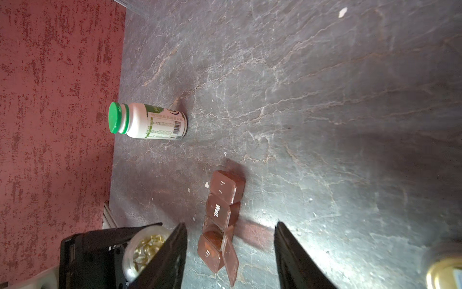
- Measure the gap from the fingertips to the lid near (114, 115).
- 21.3 centimeters
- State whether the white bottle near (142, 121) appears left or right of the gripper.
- left
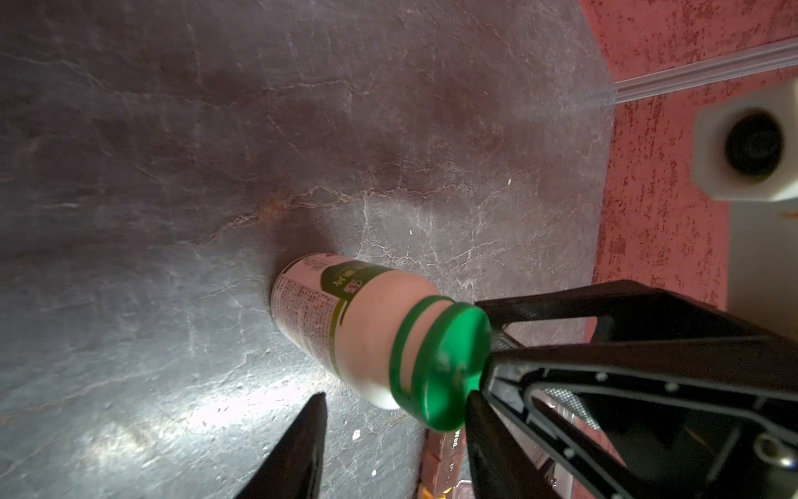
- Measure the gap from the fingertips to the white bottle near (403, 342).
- 2.3 centimeters
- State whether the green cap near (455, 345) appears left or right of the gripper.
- right
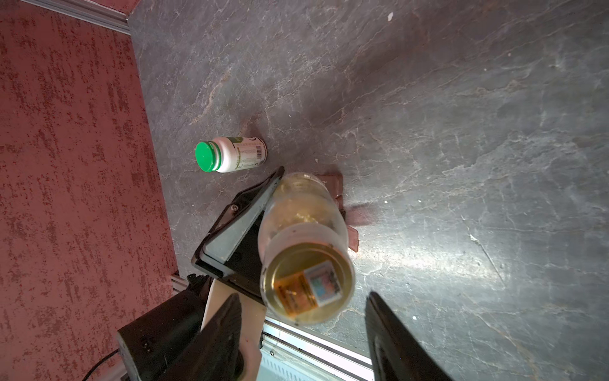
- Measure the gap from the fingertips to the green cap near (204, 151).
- 26.4 centimeters
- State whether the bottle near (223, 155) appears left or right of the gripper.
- left
